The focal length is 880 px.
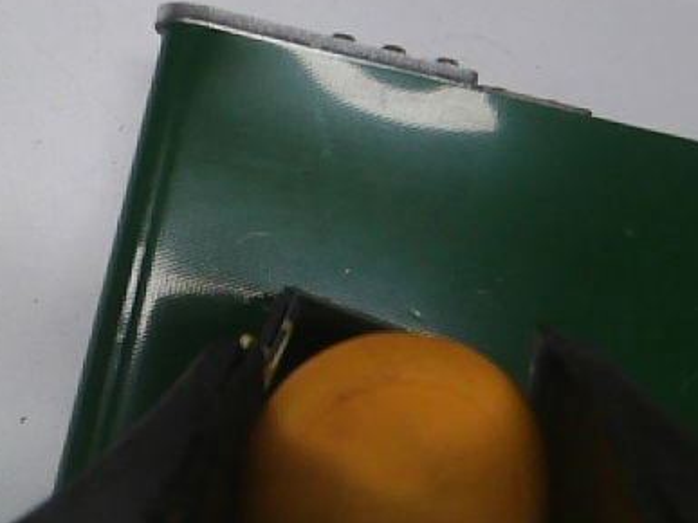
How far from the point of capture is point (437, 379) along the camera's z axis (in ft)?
0.372

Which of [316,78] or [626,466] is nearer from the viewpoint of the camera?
[626,466]

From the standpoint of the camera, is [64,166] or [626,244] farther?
[64,166]

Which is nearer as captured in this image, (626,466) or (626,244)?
(626,466)

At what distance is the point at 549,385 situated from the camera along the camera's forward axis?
118mm

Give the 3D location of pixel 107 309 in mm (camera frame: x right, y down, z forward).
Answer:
(-56, 11, 211)

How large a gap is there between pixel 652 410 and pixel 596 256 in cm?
13.4

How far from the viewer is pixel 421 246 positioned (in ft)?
0.724

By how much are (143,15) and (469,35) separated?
0.357 ft

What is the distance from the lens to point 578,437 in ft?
0.345

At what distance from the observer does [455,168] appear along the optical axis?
224 millimetres

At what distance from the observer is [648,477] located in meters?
0.085

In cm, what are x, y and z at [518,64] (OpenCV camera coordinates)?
(5.9, -6.9, 30.2)

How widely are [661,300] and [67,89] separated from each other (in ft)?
0.612

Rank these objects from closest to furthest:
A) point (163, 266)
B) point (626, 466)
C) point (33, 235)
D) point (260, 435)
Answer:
1. point (626, 466)
2. point (260, 435)
3. point (163, 266)
4. point (33, 235)

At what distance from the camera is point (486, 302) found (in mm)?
222

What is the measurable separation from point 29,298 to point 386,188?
0.120m

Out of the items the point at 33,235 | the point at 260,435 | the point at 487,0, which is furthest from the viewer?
the point at 487,0

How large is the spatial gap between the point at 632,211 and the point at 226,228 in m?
0.105

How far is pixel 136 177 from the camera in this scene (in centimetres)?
21.5

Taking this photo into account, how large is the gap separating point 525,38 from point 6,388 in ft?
0.660

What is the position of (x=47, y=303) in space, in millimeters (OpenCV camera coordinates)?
(-90, 12, 272)

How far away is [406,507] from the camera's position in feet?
0.343
